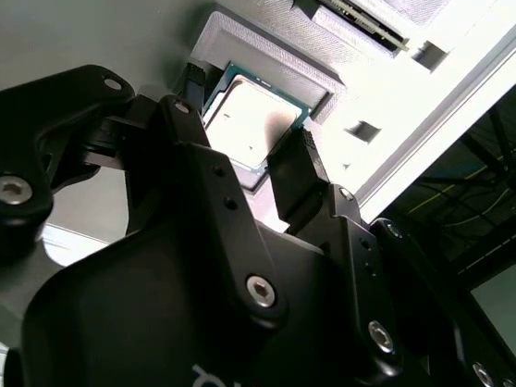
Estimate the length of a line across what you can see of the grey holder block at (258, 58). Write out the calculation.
True size: about 5.7 cm
Edge pixels: (202, 30), (339, 99)
Apparent size = sqrt((339 - 202)^2 + (99 - 30)^2) = 153 px
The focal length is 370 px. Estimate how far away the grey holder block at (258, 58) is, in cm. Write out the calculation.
Distance from the camera = focal length * true size / apparent size = 370 * 5.7 / 153 = 13.8 cm
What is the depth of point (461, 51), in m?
0.149
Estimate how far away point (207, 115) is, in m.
0.142
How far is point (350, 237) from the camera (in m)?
0.100
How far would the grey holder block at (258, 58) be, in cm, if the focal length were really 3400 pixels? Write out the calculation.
Distance from the camera = focal length * true size / apparent size = 3400 * 5.7 / 153 = 126.7 cm
